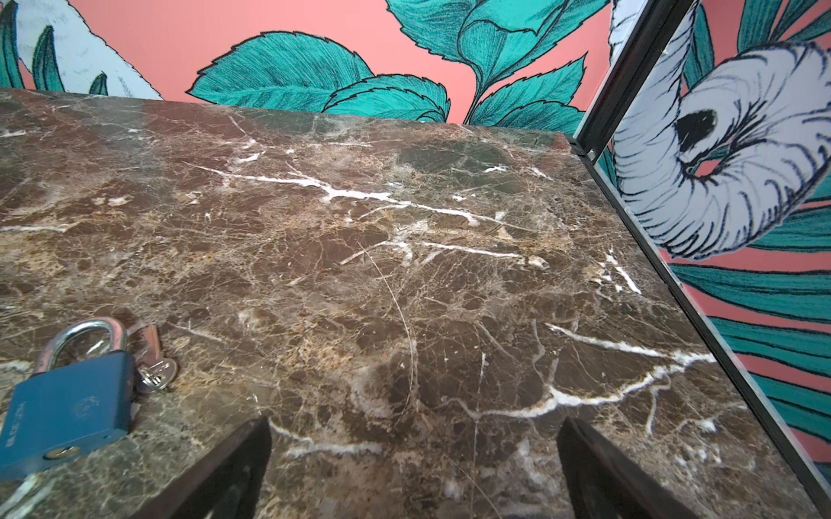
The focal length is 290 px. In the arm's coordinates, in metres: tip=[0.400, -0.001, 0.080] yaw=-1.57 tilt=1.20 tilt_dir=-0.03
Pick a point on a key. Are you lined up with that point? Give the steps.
Key: at (155, 368)
Spot straight below the gripper: (396, 475)
Gap right in the image ≈ -0.136 m
Gap up in the image ≈ 0.045 m
Image right, in the arm's axes = (cos(yaw), sin(yaw)) = (cos(-1.57), sin(-1.57)) = (0.001, -1.000)
Image up, in the arm's axes = (-sin(yaw), cos(yaw)) = (1.000, 0.001)
Move = gap right × image right + gap up × image up = -0.136 × (0.001, -1.000) + 0.045 × (1.000, 0.001) = (0.045, 0.136) m
Goal = tip + move = (0.400, -0.001) + (0.045, 0.136) = (0.445, 0.135) m
Length of the move = √(0.045² + 0.136²) = 0.143 m
Lined up (within 0.02 m)? 0.143 ≥ 0.02, so no
